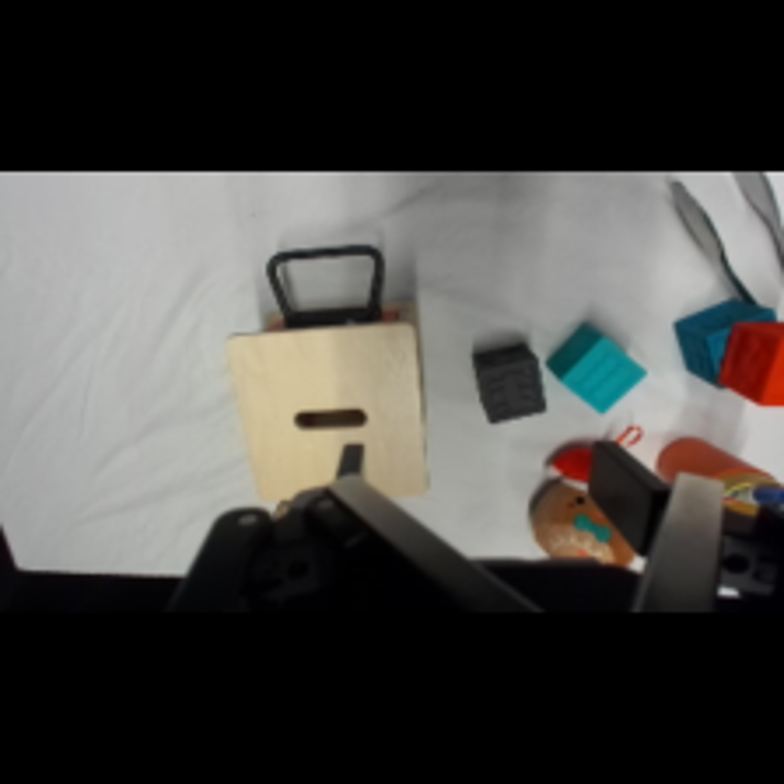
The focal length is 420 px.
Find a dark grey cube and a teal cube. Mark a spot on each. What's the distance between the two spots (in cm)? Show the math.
Dark grey cube: pixel (509, 379), depth ≈ 40.1 cm
Teal cube: pixel (596, 365), depth ≈ 39.3 cm
Offset in the image plane ≈ 8.0 cm
Depth offset = 40.1 - 39.3 = 0.8 cm
Distance = √(offset in the image plane² + depth offset²) = √(8.0² + 0.8²) = 8.0 cm
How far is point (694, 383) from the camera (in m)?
0.446
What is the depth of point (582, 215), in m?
0.394
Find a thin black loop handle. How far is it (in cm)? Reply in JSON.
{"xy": [323, 285], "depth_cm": 42.6}
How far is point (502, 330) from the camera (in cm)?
43.5
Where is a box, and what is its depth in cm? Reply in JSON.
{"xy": [330, 411], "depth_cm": 38.8}
